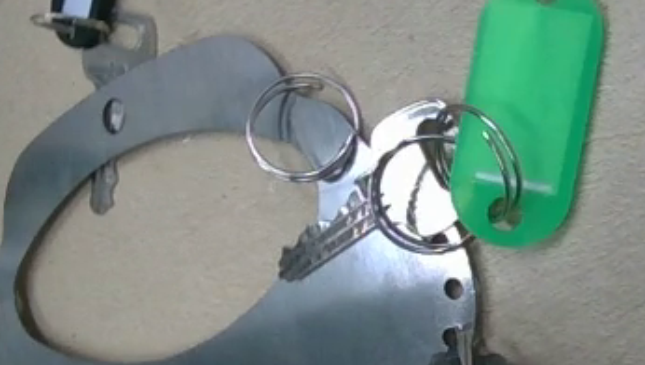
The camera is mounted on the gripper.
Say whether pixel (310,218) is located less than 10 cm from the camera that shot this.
no
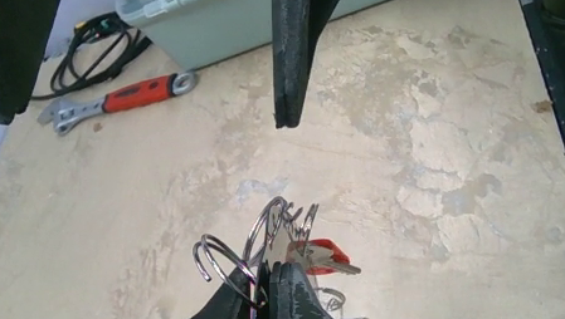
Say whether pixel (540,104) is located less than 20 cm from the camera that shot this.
no
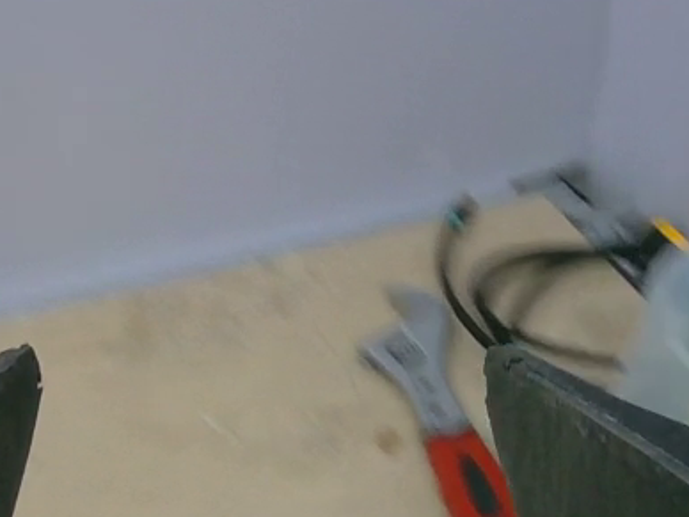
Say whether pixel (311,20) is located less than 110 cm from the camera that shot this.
yes
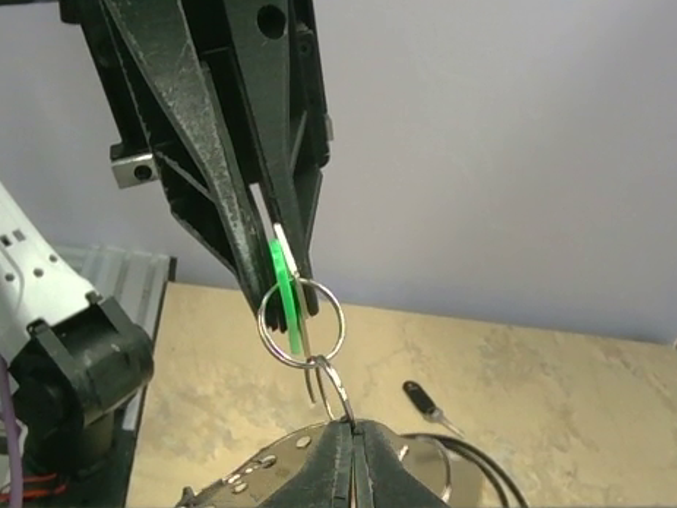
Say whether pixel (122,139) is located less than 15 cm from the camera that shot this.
no
